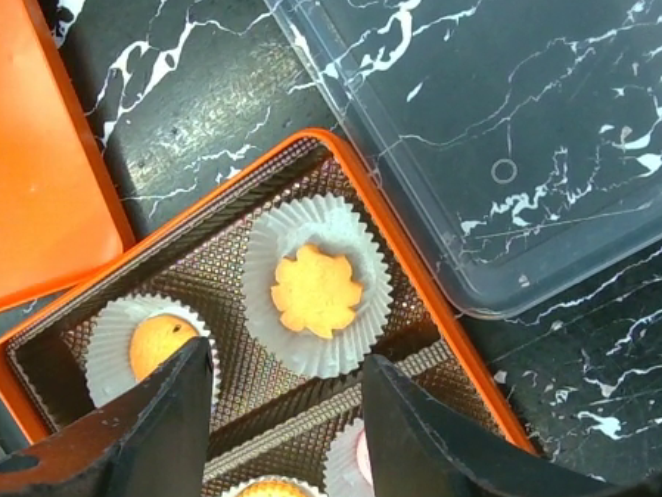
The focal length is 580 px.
1. distance camera the spot at pixel column 80, row 393
The spot at pixel column 80, row 393 sits about 11.7 inches away.
2. How far do you reckon the spot at pixel column 80, row 393 is from the spot at pixel column 80, row 86?
Straight line: 6.4 inches.
3. depth from camera for the spot at pixel column 233, row 323
Somewhere near 11.2 inches.
